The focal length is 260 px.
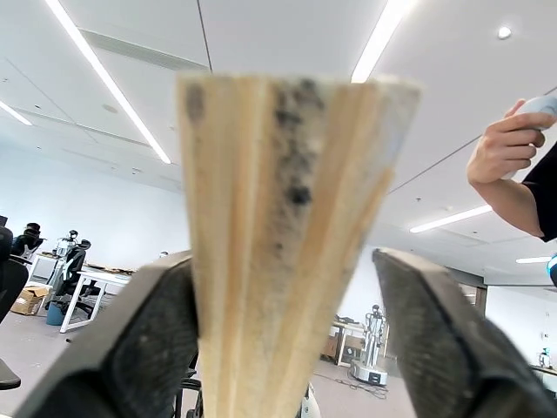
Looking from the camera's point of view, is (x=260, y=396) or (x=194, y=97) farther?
(x=260, y=396)

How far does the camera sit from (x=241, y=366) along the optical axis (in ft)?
0.269

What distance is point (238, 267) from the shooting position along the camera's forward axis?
0.068 metres

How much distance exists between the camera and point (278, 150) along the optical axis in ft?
0.177

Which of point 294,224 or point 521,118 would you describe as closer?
point 294,224

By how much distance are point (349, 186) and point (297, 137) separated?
17mm

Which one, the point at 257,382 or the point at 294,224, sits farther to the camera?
the point at 257,382

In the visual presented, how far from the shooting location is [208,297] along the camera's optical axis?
0.073m

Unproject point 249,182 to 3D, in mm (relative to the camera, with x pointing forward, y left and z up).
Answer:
(58, 8, 10)

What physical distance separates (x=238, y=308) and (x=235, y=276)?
1.0cm

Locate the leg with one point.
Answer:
(278, 218)

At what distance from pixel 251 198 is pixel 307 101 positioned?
2.3 cm

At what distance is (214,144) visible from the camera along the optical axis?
0.056 metres

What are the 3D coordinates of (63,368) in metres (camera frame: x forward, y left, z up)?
(0.047, 0.040, -0.025)

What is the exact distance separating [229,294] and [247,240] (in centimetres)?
1.8

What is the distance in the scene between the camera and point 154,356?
0.060 metres

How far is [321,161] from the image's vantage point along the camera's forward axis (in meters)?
0.056

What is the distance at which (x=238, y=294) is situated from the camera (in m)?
0.071
